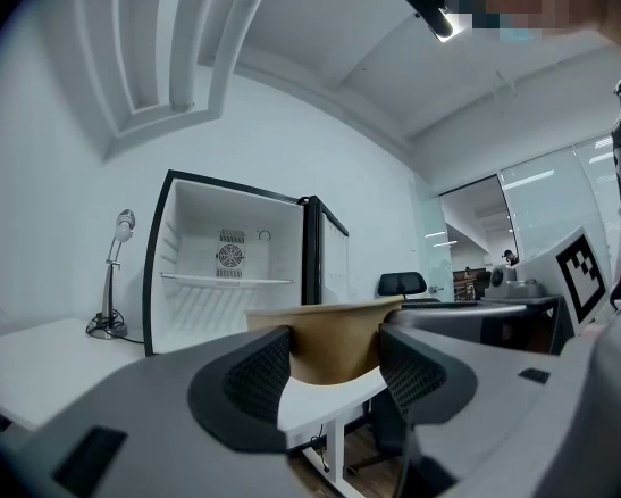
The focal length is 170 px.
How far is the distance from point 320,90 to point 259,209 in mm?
1834

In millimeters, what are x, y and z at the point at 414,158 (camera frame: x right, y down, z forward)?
(1699, -1508, 2308)

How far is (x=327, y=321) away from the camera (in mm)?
88

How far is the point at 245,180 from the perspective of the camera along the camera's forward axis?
0.826 meters

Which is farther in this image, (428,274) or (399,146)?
(399,146)

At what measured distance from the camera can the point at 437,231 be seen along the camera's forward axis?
185.5 cm

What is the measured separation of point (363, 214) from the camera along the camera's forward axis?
3.997 ft

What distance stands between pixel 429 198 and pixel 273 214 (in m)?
2.293

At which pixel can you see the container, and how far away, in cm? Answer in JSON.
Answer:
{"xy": [330, 346], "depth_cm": 8.5}

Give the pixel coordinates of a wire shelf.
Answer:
(229, 281)

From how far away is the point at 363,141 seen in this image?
145.4cm

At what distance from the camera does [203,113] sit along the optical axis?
2.502ft

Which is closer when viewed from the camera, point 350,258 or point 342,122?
point 350,258

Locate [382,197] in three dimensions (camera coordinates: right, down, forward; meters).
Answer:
(0.623, -0.458, 1.382)

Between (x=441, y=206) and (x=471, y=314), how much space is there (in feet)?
9.189

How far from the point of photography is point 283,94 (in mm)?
1071

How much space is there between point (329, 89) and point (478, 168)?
217.7 cm

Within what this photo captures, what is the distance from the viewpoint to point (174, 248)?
0.453m

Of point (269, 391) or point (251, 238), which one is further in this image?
point (251, 238)
